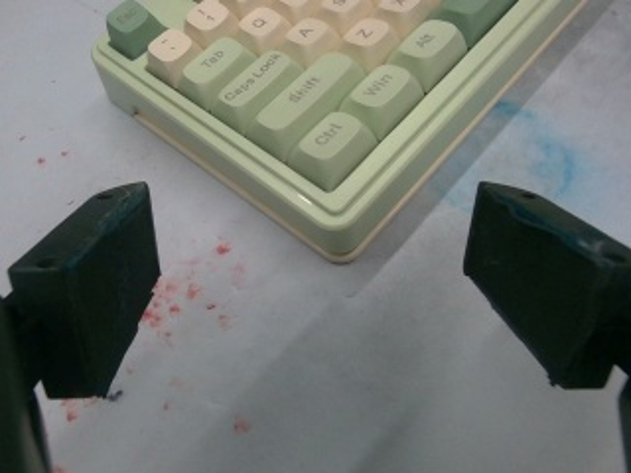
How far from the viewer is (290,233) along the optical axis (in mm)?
146

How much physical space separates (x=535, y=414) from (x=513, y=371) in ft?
0.036

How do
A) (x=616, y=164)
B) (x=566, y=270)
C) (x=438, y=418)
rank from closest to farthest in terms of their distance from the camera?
(x=566, y=270)
(x=438, y=418)
(x=616, y=164)

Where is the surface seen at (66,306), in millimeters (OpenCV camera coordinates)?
(-41, 11, 67)

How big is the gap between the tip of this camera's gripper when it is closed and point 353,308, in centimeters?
3.7

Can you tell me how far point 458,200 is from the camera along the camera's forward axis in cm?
14.1

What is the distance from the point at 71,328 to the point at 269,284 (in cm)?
7.5

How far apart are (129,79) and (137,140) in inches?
1.17

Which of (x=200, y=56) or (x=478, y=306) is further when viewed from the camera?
(x=200, y=56)

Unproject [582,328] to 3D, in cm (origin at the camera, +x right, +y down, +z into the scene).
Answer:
(4.5, 1.6, 7.5)

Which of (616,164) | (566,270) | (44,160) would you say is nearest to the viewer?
(566,270)

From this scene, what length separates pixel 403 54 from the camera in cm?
13.7

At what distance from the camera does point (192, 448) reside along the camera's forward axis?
0.118m

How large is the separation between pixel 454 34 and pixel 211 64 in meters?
0.081

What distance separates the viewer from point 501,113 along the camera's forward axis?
0.508 ft

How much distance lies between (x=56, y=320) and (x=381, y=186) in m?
0.089

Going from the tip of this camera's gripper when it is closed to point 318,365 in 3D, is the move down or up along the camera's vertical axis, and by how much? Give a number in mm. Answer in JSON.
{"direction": "down", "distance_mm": 42}

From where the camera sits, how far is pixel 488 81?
0.465 feet

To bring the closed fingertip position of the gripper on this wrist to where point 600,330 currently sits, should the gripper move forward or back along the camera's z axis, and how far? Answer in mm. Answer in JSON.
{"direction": "back", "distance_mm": 34}

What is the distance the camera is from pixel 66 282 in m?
0.066

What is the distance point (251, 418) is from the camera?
0.391ft

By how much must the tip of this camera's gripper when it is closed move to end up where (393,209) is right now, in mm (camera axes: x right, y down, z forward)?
(26, -4, 32)

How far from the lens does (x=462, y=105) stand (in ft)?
0.449

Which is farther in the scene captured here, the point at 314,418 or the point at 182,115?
the point at 182,115

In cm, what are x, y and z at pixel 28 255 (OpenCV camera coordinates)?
(-4.9, 0.3, 6.9)

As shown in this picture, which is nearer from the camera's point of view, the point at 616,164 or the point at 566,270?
the point at 566,270

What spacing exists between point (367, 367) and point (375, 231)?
42 mm
